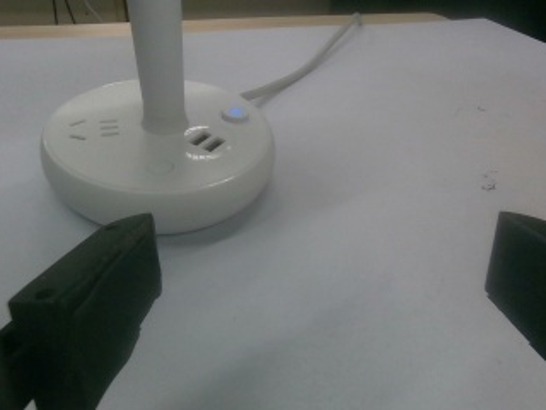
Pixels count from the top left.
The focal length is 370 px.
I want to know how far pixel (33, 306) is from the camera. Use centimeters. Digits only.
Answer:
5.2
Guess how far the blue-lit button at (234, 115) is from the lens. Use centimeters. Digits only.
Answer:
20.9
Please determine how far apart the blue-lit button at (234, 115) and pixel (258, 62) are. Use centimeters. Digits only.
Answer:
16.0
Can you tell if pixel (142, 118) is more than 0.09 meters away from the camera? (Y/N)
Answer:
Y.
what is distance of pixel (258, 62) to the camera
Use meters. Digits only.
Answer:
0.346
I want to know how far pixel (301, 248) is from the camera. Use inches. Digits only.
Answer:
7.2
